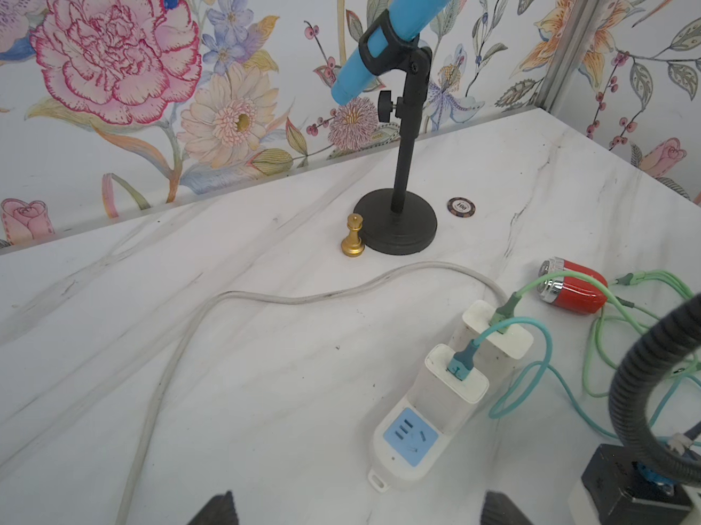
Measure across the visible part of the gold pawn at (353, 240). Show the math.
Physical span ≈ 4.9 cm
Opposite edges: (353, 213), (353, 256)
Span in pixels = 256 − 213 = 43 px
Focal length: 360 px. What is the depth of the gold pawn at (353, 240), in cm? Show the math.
Depth = focal length × physical span / span in pixels = 360 × 4.9 / 43 = 41.0 cm
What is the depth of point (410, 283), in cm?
42.4
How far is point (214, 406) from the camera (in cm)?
32.0
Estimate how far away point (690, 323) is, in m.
0.09
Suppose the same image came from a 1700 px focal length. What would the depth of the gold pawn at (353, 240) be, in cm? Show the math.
Depth = focal length × physical span / span in pixels = 1700 × 4.9 / 43 = 193.7 cm
